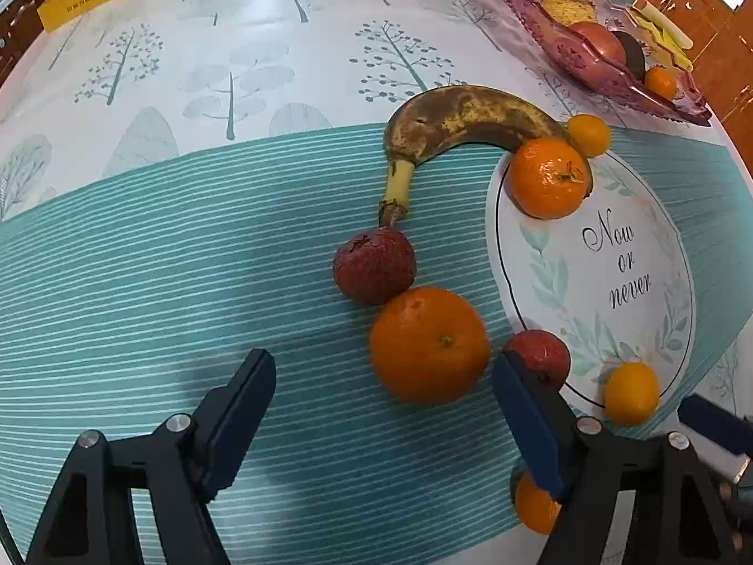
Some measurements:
[request] I'd like to know the width of the small orange located at (430, 346).
[reply] 0.044 m
